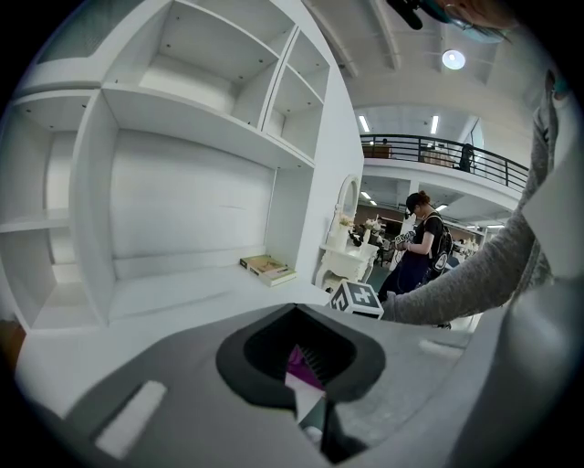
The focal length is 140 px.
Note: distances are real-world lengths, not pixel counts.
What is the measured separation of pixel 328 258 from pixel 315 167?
3.172 feet

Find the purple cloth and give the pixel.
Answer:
(300, 365)

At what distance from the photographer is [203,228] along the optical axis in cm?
50.8

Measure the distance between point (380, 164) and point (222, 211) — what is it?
4.084 metres

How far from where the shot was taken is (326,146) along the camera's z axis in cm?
99.1

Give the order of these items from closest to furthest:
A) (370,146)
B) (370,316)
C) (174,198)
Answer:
1. (370,316)
2. (174,198)
3. (370,146)

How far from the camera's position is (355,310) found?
0.178 meters

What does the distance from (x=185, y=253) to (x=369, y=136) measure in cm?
499.4

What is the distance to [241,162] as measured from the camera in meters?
0.553

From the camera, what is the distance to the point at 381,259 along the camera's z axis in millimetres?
3699

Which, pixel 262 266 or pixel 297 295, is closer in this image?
pixel 297 295

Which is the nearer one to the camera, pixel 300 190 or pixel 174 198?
pixel 174 198

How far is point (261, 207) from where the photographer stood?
0.711 meters

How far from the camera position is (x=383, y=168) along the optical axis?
10.283ft

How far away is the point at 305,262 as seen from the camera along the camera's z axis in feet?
4.044

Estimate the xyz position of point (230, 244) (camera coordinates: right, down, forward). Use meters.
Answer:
(-0.307, 0.042, 0.625)

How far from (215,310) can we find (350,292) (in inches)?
14.58

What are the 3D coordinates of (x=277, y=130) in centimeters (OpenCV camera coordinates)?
(-8.7, -55.1, 61.6)
